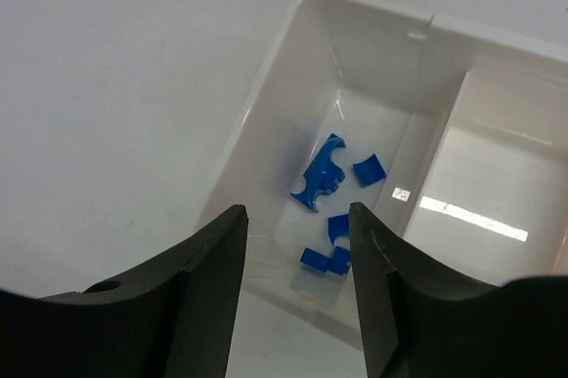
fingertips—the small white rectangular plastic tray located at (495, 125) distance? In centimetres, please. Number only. 14.6
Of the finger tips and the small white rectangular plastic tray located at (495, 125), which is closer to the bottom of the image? the finger tips
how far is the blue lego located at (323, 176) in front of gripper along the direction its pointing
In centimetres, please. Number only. 6.2
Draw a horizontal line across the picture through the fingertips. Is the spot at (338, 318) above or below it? below
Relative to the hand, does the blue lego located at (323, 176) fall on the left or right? right
